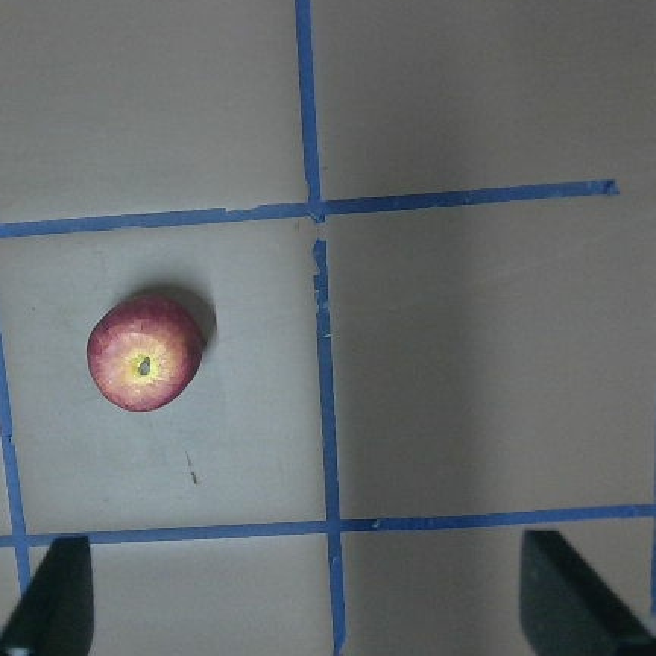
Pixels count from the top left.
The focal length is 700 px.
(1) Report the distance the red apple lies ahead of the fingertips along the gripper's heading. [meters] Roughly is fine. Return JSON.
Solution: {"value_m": 0.29}
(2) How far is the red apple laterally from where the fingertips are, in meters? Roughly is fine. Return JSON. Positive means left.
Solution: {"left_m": 0.08}
